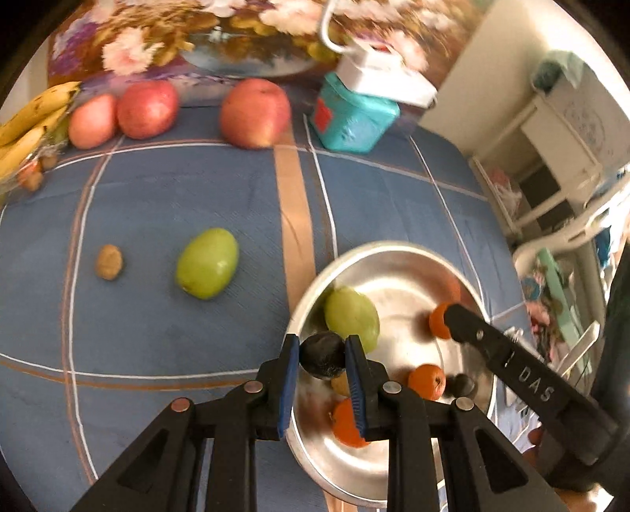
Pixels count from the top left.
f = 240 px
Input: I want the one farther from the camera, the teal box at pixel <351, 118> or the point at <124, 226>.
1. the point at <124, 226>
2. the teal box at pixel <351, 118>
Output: 2. the teal box at pixel <351, 118>
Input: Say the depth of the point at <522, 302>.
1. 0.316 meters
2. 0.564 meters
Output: 1. 0.316 meters
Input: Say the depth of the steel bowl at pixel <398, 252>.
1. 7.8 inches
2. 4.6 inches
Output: 1. 7.8 inches
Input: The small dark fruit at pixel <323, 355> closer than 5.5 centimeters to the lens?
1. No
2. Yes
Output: 1. No
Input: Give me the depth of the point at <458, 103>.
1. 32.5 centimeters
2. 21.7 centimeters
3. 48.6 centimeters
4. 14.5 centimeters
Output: 1. 32.5 centimeters
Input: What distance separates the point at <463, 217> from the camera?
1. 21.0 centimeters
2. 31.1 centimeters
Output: 2. 31.1 centimeters
